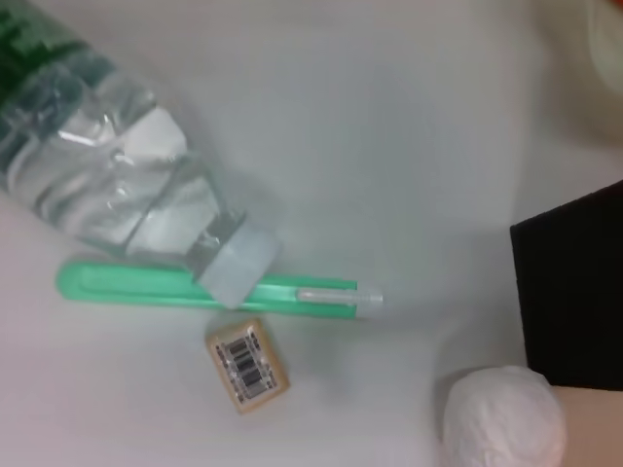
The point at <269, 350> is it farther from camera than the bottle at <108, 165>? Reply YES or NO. YES.
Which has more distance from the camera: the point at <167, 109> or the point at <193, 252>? The point at <167, 109>.
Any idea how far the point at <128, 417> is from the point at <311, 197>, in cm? Approx. 11.5 cm.
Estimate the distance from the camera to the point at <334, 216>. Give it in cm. Approx. 25.8 cm.
